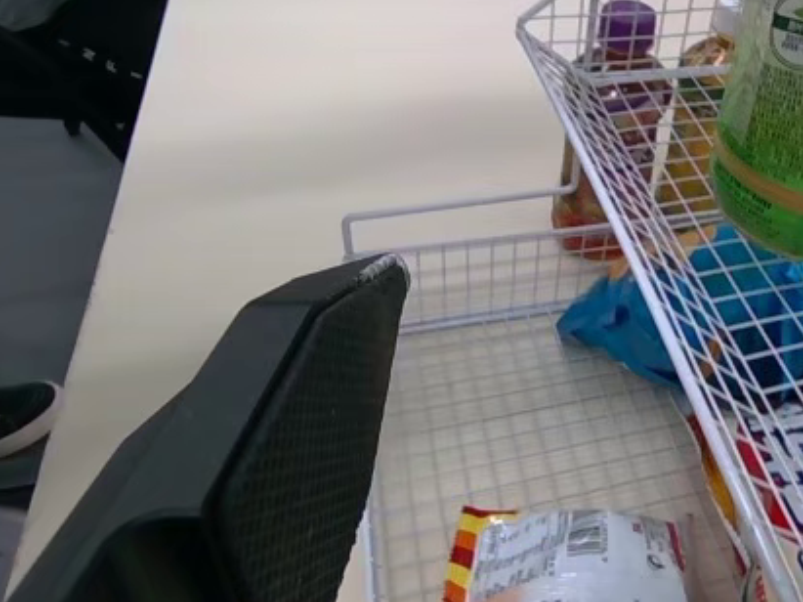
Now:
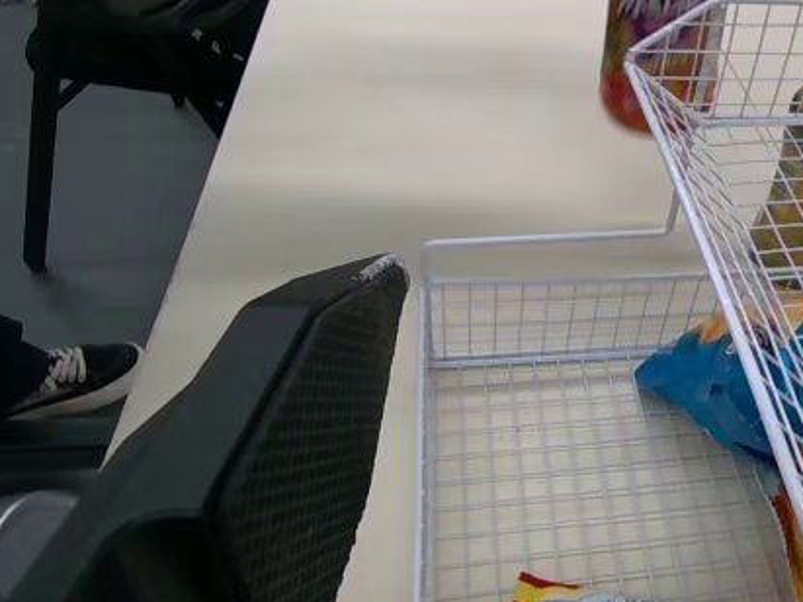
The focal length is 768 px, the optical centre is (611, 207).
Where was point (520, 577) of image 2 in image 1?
[463, 510]
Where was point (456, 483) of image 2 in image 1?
[396, 437]
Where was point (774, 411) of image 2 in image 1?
[655, 292]
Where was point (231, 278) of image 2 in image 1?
[155, 275]
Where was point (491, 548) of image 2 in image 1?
[434, 489]
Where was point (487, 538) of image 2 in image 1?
[429, 481]
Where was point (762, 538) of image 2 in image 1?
[683, 454]
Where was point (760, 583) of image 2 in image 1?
[683, 492]
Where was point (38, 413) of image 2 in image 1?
out of view
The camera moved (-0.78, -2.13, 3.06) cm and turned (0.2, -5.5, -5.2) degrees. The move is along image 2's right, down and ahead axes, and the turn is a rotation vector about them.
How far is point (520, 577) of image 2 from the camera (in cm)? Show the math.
In image 1: (463, 510)
Lens distortion: small
With the camera's turn undone = (463, 510) rotated by (-0.2, 5.5, 5.2) degrees = (512, 497)
Disparity in y = 497 - 577 = -80 px
Pixels from centre = 497 - 207 = 290 px
Depth = (focal length * move down - pixels from centre * move ahead) / disparity = (768 * (-2.13) - 290 * 3.06) / (-80) = (-1635.84 - 887.4) / (-80) = -2523.24 / (-80) = 31.5 cm
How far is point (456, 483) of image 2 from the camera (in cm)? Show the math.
In image 1: (396, 437)
Lens distortion: small
With the camera's turn undone = (396, 437) rotated by (-0.2, 5.5, 5.2) degrees = (454, 418)
Disparity in y = 418 - 483 = -65 px
Pixels from centre = 418 - 207 = 211 px
Depth = (focal length * move down - pixels from centre * move ahead) / disparity = (768 * (-2.13) - 211 * 3.06) / (-65) = (-1635.84 - 645.66) / (-65) = -2281.5 / (-65) = 35.1 cm
